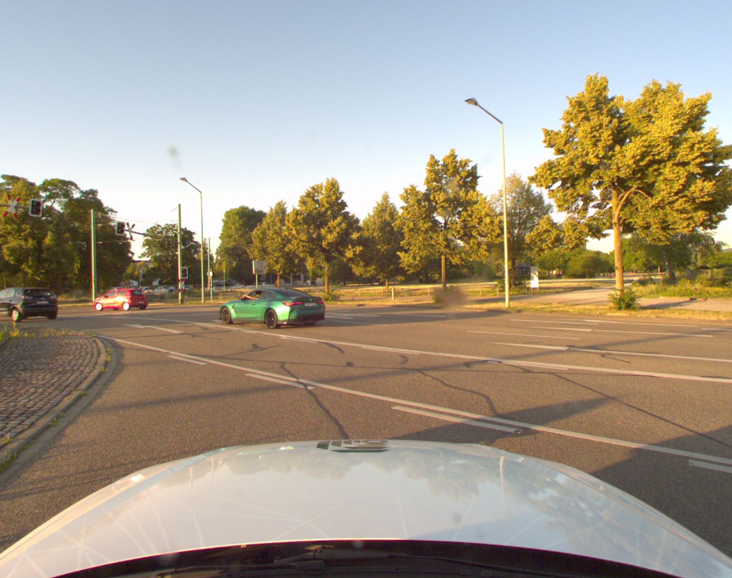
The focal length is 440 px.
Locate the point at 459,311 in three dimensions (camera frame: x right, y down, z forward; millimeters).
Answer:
(4684, 1090, 22276)

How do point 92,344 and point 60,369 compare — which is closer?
point 60,369

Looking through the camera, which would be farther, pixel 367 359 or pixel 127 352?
pixel 127 352

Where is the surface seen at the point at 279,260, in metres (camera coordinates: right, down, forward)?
(-9.05, -2.94, 44.62)

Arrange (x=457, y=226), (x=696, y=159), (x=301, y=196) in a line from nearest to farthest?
(x=696, y=159) < (x=457, y=226) < (x=301, y=196)

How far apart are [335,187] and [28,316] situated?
21.1 meters

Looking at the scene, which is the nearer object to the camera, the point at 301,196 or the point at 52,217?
the point at 301,196

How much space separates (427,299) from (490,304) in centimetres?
742

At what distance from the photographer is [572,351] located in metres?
9.44

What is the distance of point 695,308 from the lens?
19.3 m

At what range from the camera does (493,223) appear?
24606 millimetres

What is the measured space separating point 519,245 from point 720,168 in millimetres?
12944

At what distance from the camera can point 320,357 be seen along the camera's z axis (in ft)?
28.8

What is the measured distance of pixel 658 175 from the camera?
62.8ft

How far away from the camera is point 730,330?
43.2 feet

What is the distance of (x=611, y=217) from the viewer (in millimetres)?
20352

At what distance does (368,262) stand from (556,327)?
21430 mm

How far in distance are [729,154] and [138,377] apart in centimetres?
2291

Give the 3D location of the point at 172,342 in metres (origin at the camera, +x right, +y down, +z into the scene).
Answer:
(-5.08, 1.38, 11.21)

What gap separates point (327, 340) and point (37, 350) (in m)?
6.64

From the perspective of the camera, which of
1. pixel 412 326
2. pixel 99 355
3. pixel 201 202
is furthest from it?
pixel 201 202

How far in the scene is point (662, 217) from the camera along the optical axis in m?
17.4

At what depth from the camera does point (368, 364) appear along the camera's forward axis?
8.06 m
